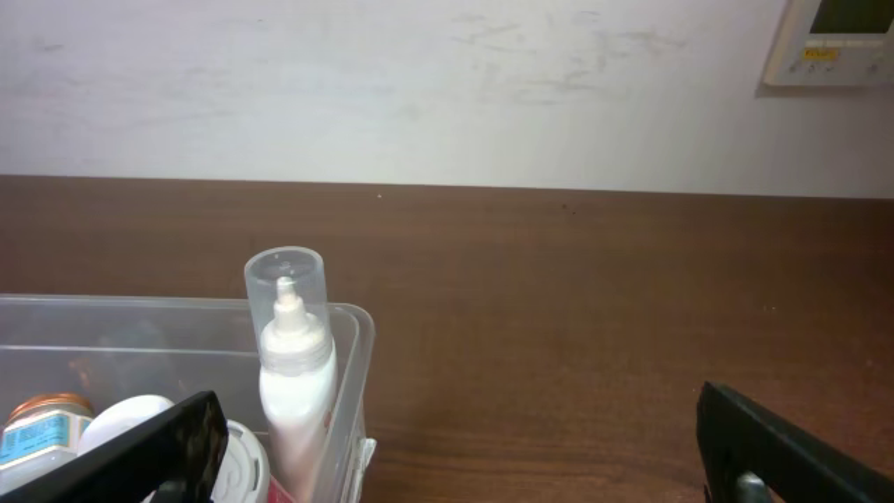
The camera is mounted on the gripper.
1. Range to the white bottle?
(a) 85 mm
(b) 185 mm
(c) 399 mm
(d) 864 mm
b
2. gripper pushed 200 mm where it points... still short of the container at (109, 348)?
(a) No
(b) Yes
a
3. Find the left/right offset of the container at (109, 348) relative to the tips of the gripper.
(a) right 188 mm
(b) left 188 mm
b
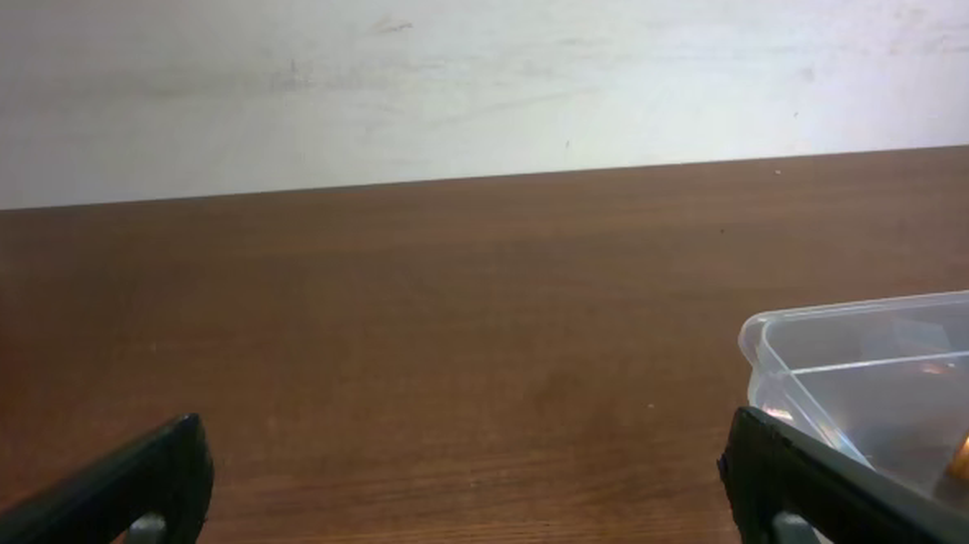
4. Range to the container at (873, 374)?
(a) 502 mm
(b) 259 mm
b
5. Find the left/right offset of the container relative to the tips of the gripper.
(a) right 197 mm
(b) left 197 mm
a
